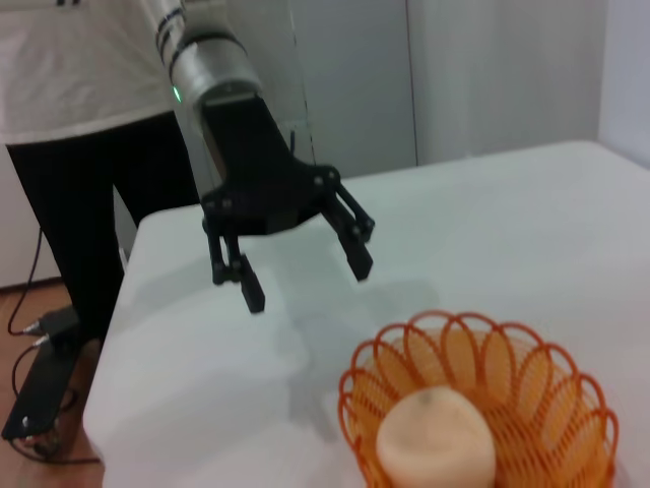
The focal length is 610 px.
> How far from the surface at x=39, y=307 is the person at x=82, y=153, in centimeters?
100.6cm.
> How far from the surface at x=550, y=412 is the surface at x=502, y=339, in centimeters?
6.8cm.
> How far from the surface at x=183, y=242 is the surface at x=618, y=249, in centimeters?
45.3cm.
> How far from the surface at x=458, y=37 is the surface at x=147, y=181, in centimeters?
72.8cm.
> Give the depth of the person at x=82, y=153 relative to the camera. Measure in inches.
48.0in.
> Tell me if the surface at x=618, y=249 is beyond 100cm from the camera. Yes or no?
No.
